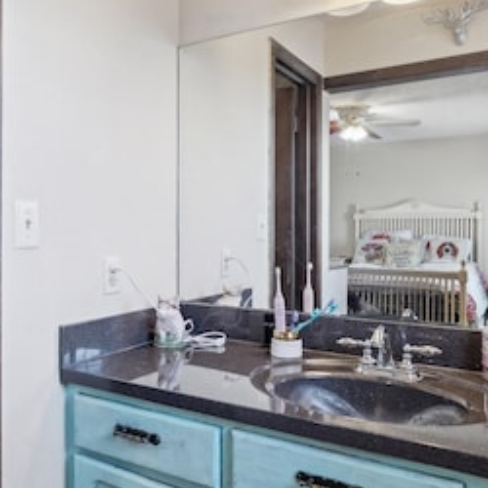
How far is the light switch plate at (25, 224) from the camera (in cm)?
133.6
